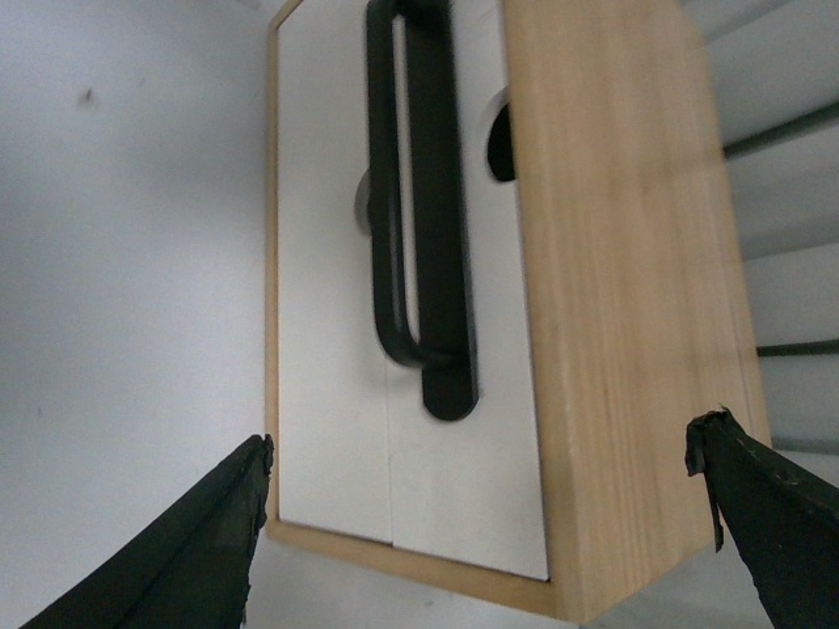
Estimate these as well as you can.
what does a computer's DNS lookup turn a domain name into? An IP address
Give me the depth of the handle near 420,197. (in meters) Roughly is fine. 0.21
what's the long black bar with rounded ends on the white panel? It's a pull handle.
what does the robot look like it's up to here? Probably reaching for a handle
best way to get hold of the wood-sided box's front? Close the jaws around the bar
